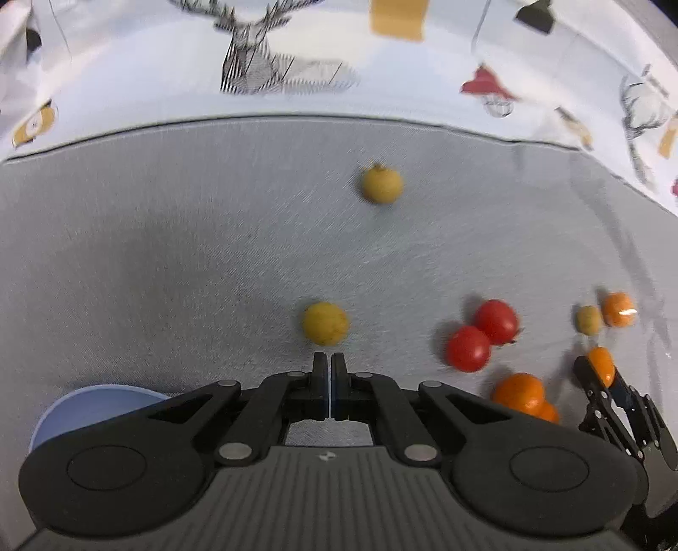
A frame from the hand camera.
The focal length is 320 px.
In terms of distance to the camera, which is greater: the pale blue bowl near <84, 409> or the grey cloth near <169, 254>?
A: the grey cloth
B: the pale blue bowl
A
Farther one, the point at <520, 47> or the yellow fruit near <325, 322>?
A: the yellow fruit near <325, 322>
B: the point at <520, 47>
B
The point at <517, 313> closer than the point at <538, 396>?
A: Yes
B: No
B
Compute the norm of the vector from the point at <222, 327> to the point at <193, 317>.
1.9 cm
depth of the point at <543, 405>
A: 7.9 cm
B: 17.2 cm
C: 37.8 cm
B
